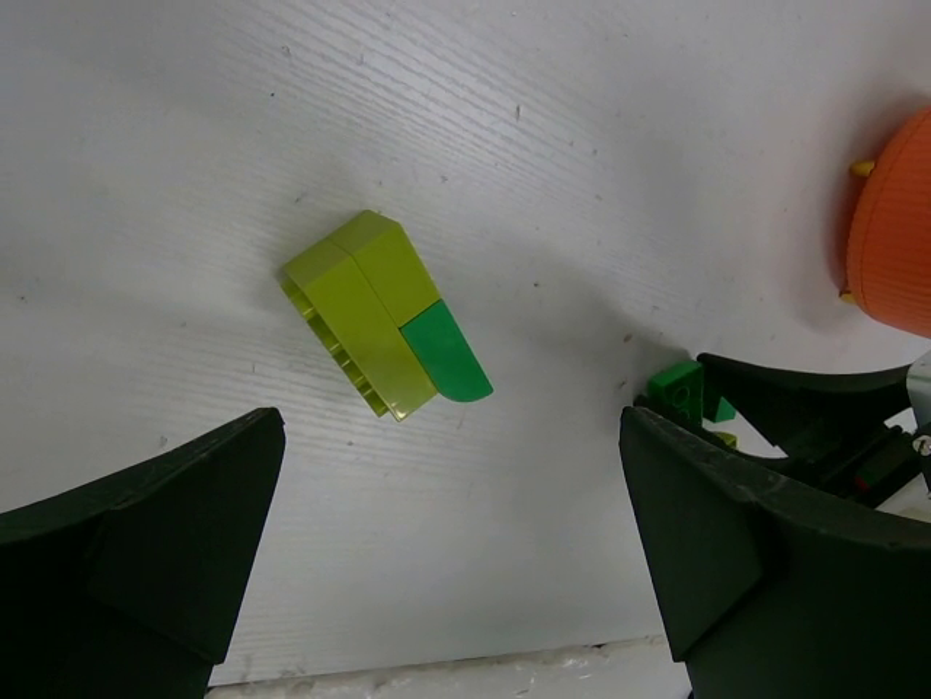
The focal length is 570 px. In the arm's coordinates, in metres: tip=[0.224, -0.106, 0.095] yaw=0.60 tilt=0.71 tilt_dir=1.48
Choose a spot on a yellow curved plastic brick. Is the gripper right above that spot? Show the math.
Yellow curved plastic brick: pixel (325, 284)
Where the gripper would land: (373, 353)
Gap right in the image ≈ -0.014 m
Gap up in the image ≈ 0.027 m
Image right, in the arm's axes = (cos(yaw), sin(yaw)) = (cos(0.60), sin(0.60)) = (0.825, 0.565)
Image up, in the arm's axes = (-sin(yaw), cos(yaw)) = (-0.565, 0.825)
Move = gap right × image right + gap up × image up = -0.014 × (0.825, 0.565) + 0.027 × (-0.565, 0.825) = (-0.027, 0.014) m
New position = tip + move = (0.224, -0.106) + (-0.027, 0.014) = (0.197, -0.092) m
Distance to move = √((-0.027)² + 0.014²) = 0.030 m
Lined up (within 0.02 m)? 0.030 ≥ 0.02, so no
